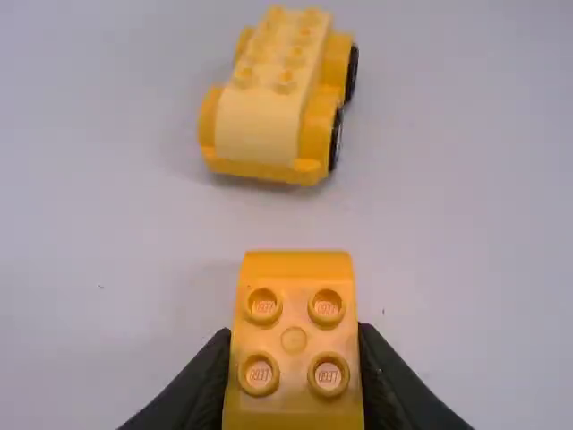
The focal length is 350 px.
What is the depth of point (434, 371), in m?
0.117
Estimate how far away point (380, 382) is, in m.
0.068
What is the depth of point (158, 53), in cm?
22.9
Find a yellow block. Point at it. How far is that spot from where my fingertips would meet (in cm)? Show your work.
Where the fingertips would meet: pixel (295, 345), depth ≈ 9.5 cm
Yellow block: pixel (295, 357), depth ≈ 8.4 cm
Ahead = object depth − fingertip depth = 8.4 − 9.5 = -1.1 cm
Right of the fingertips ≈ 0.0 cm
Down from the fingertips ≈ -0.1 cm
Distance = √(ahead² + right² + down²) = √((-1.1)² + 0.0² + (-0.1)²) = 1.1 cm
